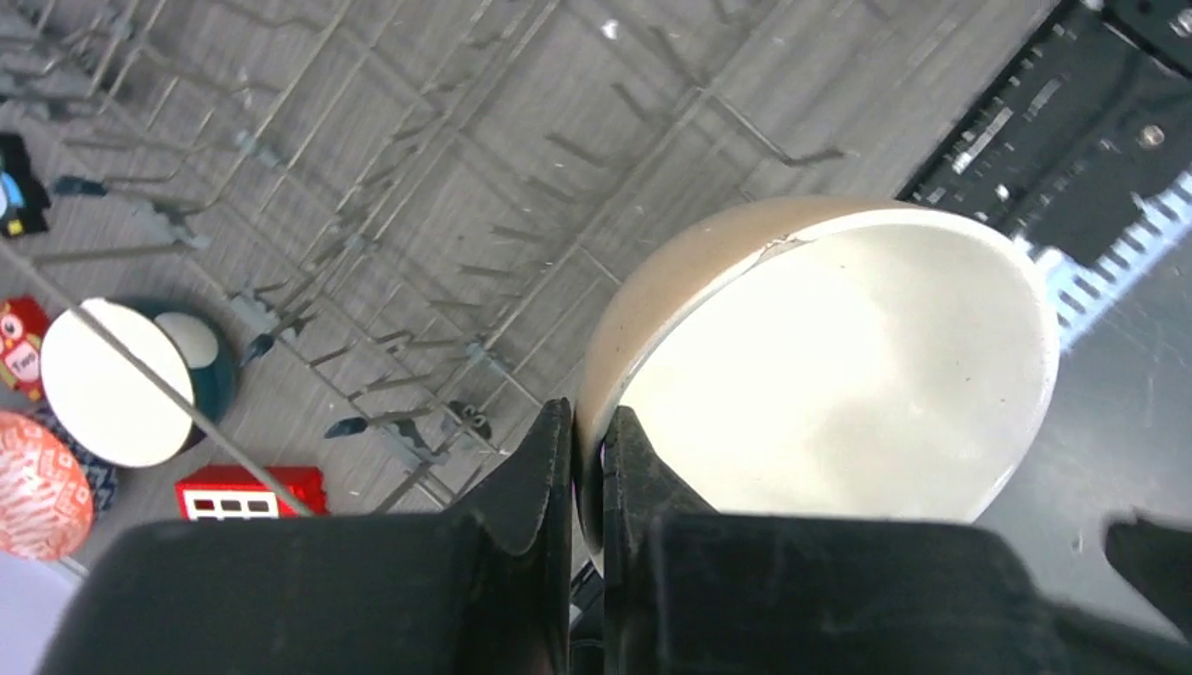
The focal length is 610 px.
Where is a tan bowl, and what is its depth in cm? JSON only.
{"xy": [825, 343], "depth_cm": 17.6}
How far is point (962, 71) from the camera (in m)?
0.33
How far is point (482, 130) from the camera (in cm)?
37.8
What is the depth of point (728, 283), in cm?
11.3
